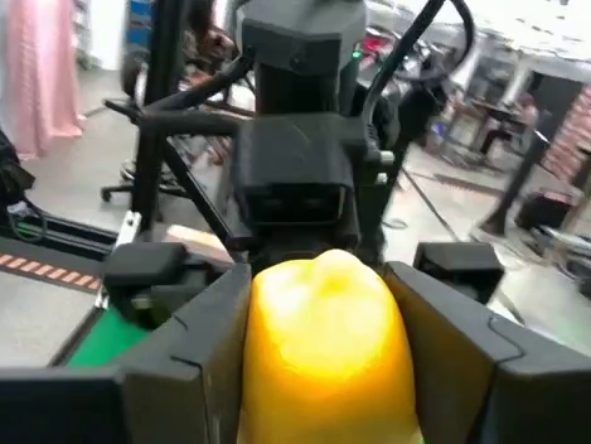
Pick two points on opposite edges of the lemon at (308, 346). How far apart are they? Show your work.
Real size ~ 3.5 cm
Edges: (245, 346), (408, 346)
Size in pixels = 408 - 245 = 163 px
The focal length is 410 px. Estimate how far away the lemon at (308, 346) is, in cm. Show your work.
Depth = focal length * real size / size in pixels = 410 * 3.5 / 163 = 8.8 cm
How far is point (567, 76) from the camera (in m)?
4.36
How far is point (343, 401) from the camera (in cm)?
7.7
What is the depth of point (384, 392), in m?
0.08
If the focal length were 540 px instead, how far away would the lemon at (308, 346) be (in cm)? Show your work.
Depth = focal length * real size / size in pixels = 540 * 3.5 / 163 = 11.6 cm
